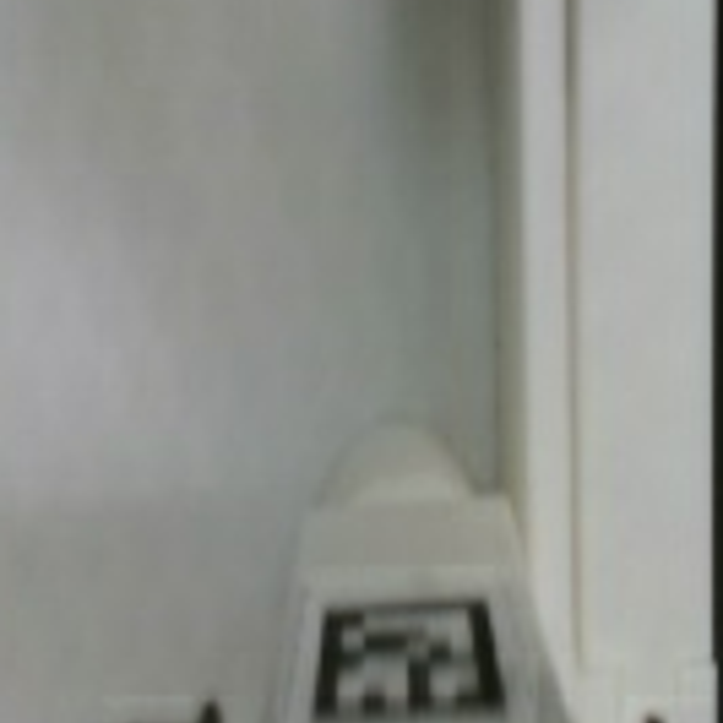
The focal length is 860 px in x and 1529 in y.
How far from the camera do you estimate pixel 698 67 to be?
4.97 inches

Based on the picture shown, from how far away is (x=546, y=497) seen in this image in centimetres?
13.2

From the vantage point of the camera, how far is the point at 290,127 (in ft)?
0.503

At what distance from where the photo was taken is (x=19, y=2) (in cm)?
15.0

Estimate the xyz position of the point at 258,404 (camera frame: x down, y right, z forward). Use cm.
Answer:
(0.4, -1.9, 15.7)

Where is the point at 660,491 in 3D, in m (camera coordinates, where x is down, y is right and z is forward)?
(0.011, 0.046, 0.132)

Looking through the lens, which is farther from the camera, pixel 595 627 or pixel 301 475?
pixel 301 475

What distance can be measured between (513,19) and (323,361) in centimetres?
4.9

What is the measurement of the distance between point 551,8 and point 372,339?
4.8 centimetres

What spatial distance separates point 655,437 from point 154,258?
8.7 cm

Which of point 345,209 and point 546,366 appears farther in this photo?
point 345,209

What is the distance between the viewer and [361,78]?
0.502 feet

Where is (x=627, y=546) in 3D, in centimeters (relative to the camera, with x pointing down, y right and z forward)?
(1.6, 4.1, 13.2)

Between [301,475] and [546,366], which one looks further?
[301,475]

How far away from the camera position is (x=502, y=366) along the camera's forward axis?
0.496ft

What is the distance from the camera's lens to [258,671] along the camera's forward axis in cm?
16.1

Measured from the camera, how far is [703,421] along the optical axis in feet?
0.429

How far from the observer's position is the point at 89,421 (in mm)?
156

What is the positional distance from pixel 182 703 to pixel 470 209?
0.074 metres

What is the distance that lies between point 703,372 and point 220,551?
8.5 cm

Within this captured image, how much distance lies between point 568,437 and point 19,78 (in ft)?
0.327
